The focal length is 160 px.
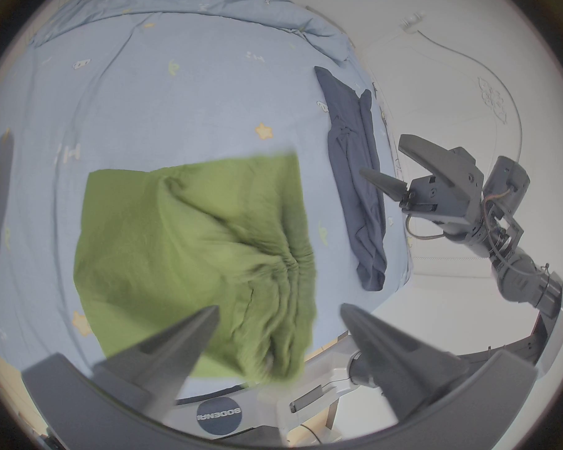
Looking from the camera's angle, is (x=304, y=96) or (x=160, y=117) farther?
(x=304, y=96)

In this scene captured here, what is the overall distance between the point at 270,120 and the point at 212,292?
0.326 metres

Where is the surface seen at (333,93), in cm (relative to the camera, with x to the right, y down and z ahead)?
(15.7, -39.8, 39.0)

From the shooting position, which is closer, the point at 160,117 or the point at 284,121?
the point at 160,117

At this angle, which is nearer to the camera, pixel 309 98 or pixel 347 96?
pixel 309 98

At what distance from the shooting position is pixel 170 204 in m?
0.184

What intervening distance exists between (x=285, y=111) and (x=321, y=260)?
33.5cm

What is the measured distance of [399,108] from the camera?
57.7 cm

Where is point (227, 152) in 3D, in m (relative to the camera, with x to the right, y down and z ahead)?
(-0.087, -0.119, 0.239)

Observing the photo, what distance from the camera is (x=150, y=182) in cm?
16.7

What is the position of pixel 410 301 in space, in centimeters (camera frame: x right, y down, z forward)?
(55.9, 32.4, 52.8)

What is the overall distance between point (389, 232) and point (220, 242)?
0.550m

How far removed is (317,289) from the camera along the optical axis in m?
0.309

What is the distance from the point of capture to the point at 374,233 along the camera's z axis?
39.2 cm

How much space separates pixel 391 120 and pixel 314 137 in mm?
643

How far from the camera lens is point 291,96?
1.067 ft

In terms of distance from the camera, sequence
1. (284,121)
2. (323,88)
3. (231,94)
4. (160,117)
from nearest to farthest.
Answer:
(160,117)
(231,94)
(284,121)
(323,88)

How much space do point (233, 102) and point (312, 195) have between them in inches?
9.42

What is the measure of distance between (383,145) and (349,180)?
1.325ft

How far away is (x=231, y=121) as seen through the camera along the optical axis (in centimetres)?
24.6

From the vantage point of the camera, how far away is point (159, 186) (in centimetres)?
17.4

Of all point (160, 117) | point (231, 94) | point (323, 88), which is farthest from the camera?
point (323, 88)

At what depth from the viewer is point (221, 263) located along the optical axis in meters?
0.218
